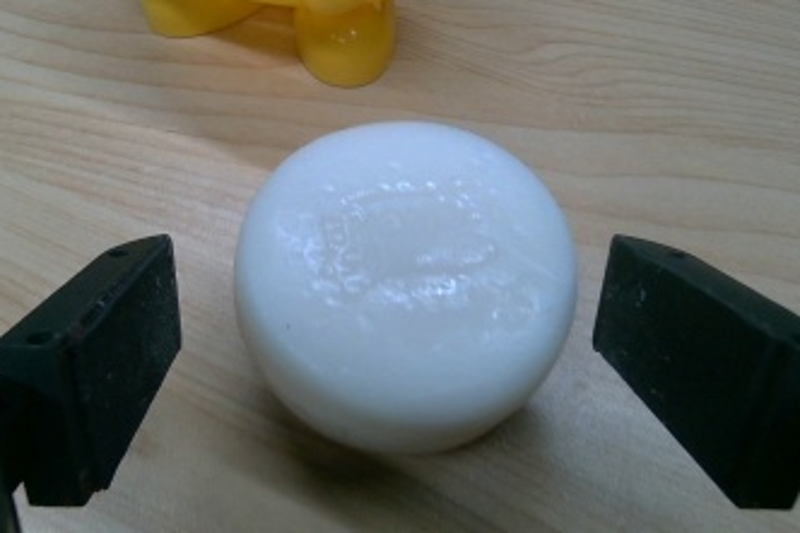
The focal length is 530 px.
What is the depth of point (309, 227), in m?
0.095
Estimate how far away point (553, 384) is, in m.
0.118
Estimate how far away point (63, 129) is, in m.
0.157
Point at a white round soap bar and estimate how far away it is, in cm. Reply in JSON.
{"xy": [406, 259], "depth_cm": 9.2}
